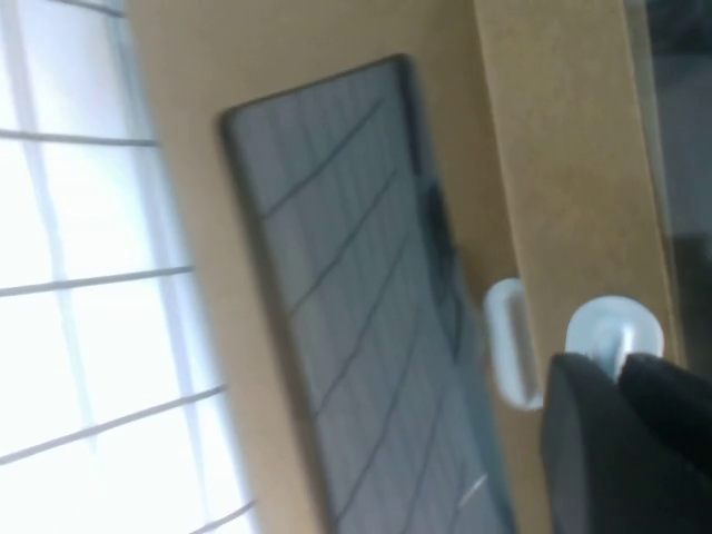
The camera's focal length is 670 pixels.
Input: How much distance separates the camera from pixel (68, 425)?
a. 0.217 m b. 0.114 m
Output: a
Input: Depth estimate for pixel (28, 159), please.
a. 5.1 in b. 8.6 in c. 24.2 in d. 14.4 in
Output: b
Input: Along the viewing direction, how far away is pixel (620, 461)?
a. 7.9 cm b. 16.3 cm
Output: a
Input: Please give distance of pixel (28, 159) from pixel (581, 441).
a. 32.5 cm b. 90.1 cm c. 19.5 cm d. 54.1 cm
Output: c
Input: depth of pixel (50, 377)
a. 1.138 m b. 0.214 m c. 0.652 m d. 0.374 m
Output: b
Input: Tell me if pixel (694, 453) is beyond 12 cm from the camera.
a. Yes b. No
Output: b
